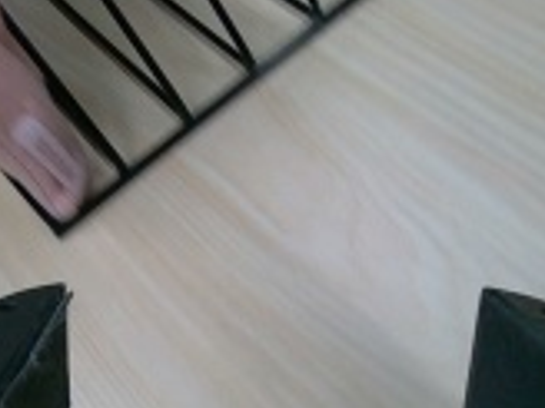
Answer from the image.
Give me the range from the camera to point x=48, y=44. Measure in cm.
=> 32.4 cm
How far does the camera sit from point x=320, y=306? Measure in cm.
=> 21.8 cm
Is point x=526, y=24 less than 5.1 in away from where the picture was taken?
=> nope
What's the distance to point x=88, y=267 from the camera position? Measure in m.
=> 0.249 m
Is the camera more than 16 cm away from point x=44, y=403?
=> nope
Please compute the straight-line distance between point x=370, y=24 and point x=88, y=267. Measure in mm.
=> 136 mm
